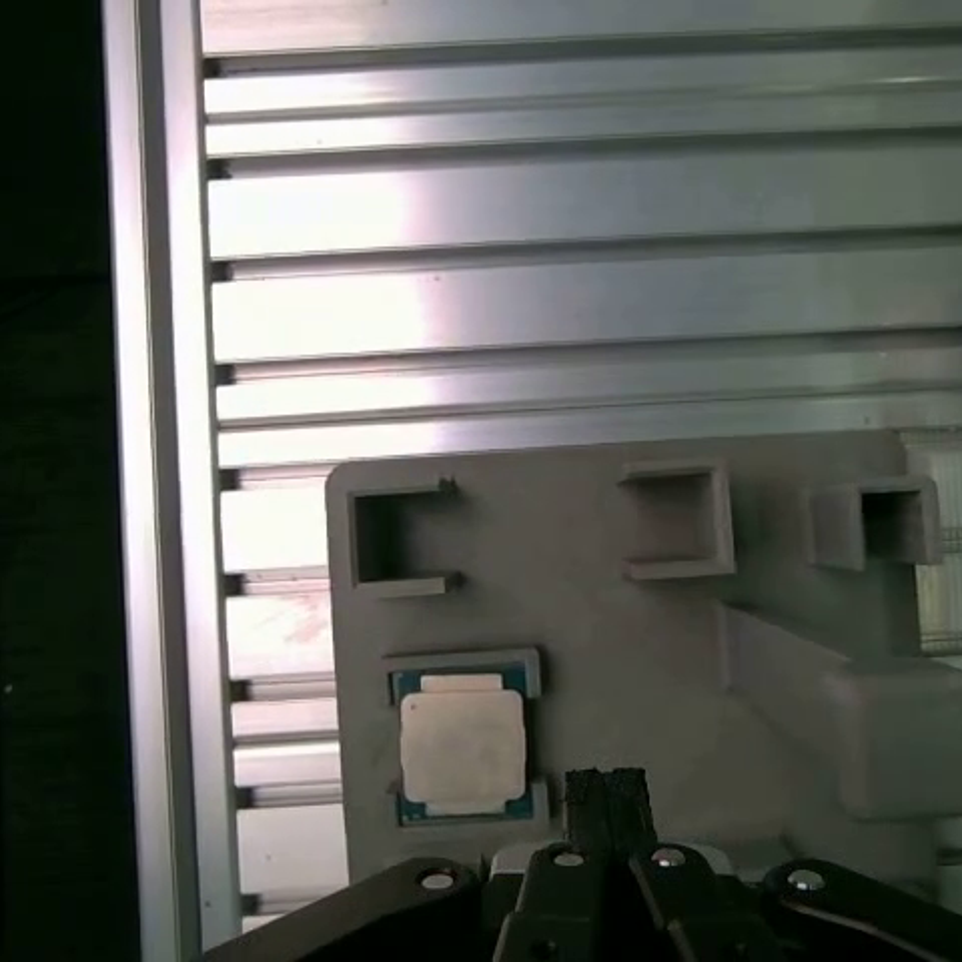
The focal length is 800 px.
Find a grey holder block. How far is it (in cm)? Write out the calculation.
Location: (884, 520)
Endpoints: (809, 529), (939, 518)
Size in the image = √((939 − 809)² + (529 − 518)²) = 130 px
Real size ≈ 4.4 cm
Distance from the camera = focal length × real size ÷ size in the image = 800 × 4.4 ÷ 130 = 27.1 cm
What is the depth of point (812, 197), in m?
0.306
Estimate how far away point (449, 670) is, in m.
0.282
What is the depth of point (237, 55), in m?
0.304
